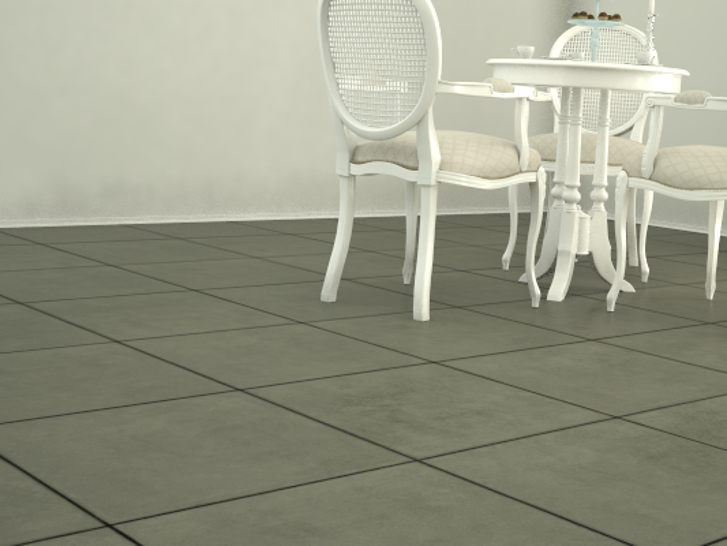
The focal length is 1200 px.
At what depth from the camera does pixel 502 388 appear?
2.88 metres

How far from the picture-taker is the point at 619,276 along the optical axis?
13.0 feet

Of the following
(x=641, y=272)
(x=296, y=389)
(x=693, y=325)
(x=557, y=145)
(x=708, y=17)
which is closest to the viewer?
(x=296, y=389)

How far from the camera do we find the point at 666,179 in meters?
3.79

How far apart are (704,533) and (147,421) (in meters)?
1.13

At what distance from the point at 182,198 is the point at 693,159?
2.95m

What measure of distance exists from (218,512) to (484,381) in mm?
1096

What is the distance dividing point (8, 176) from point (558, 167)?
251 centimetres

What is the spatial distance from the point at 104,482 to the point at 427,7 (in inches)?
74.0

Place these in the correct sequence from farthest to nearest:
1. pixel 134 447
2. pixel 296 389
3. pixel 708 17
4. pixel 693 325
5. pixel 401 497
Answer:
pixel 708 17, pixel 693 325, pixel 296 389, pixel 134 447, pixel 401 497

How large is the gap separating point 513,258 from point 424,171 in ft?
5.44

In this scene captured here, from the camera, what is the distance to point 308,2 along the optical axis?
6.27 metres

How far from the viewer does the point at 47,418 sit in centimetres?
249

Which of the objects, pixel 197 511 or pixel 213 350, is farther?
pixel 213 350

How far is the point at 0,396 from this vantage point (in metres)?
2.64

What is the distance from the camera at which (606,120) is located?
431 cm

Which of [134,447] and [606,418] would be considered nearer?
[134,447]

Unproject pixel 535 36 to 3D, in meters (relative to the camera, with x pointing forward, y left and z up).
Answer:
(7.33, -1.06, 1.47)

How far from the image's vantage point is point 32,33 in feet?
17.8

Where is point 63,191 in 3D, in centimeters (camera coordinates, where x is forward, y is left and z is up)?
(562, 136, 38)

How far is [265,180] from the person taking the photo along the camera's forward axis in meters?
6.28

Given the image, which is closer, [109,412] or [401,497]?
[401,497]

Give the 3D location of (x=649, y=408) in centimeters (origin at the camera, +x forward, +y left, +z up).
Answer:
(274, -66, -31)
